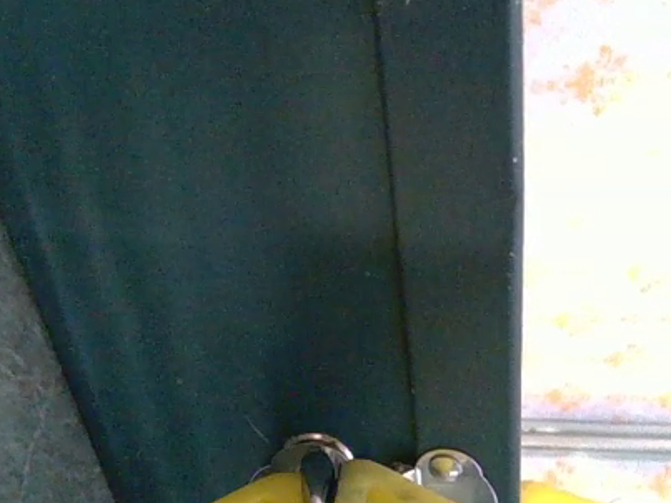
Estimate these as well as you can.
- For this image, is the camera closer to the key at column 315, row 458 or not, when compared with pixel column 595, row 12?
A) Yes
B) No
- A) Yes
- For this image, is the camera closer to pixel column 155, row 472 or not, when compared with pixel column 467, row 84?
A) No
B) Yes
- A) No
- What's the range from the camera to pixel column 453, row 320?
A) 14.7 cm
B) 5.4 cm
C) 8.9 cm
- C) 8.9 cm
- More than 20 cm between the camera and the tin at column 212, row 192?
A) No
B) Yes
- A) No
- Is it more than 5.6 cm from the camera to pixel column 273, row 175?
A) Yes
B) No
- A) Yes
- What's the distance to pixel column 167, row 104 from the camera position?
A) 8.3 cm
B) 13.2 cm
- A) 8.3 cm
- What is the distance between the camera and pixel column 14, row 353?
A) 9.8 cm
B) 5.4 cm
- A) 9.8 cm
